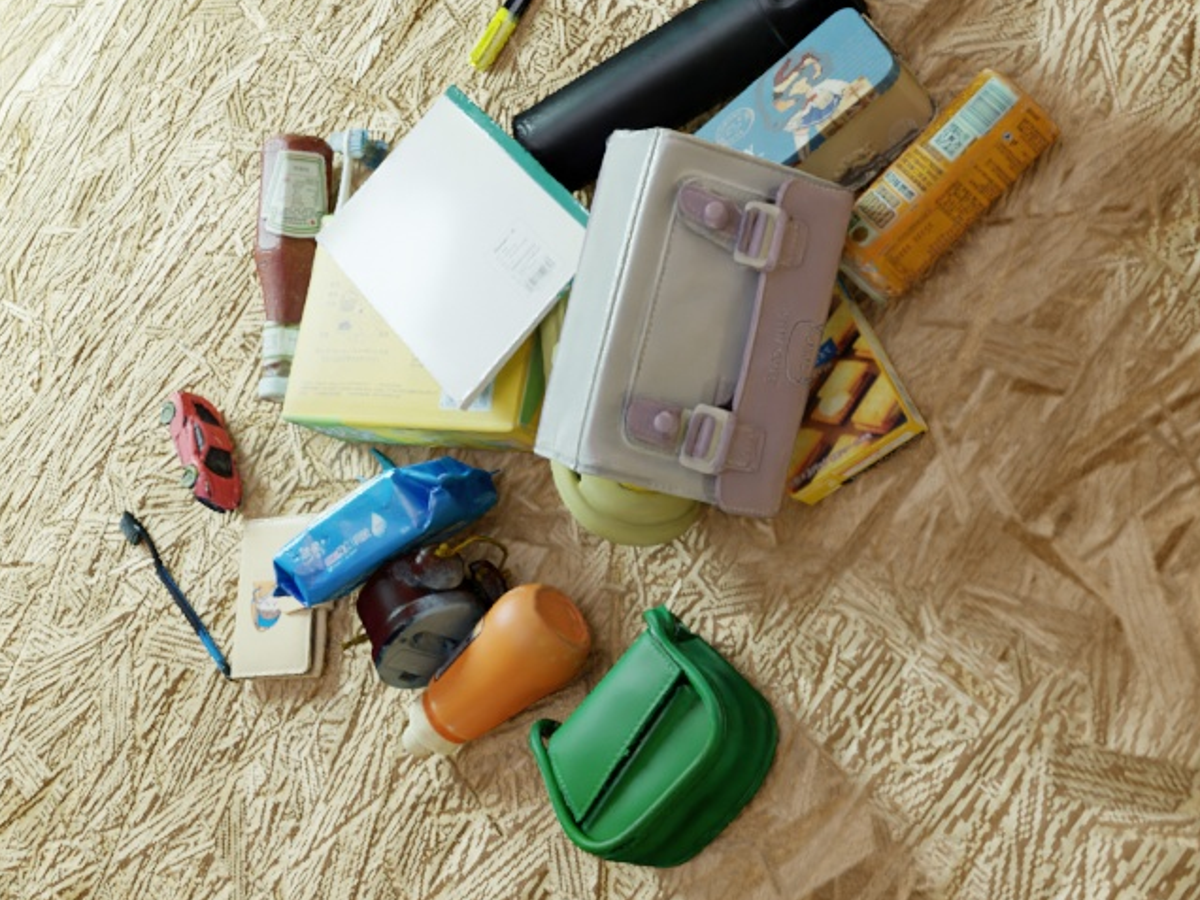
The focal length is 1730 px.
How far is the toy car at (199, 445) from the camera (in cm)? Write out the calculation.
Opposite edges: (185, 391), (230, 513)
Physical size ≈ 9.9 cm
Apparent size = √((230 - 185)² + (513 - 391)²) = 130 px
Depth = focal length × physical size / apparent size = 1730 × 9.9 / 130 = 131.7 cm
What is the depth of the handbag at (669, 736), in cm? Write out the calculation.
Opposite edges: (567, 837), (737, 669)
Physical size ≈ 14.0 cm
Apparent size = √((737 - 567)² + (837 - 669)²) = 239 px
Depth = focal length × physical size / apparent size = 1730 × 14.0 / 239 = 101.3 cm
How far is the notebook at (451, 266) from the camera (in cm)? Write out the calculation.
Opposite edges: (540, 162), (388, 328)
Physical size ≈ 15.1 cm
Apparent size = √((540 - 388)² + (328 - 162)²) = 225 px
Depth = focal length × physical size / apparent size = 1730 × 15.1 / 225 = 116.1 cm
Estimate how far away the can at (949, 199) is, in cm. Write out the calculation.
Opposite edges: (1028, 96), (849, 282)
Physical size ≈ 15.3 cm
Apparent size = √((1028 - 849)² + (282 - 96)²) = 258 px
Depth = focal length × physical size / apparent size = 1730 × 15.3 / 258 = 102.6 cm
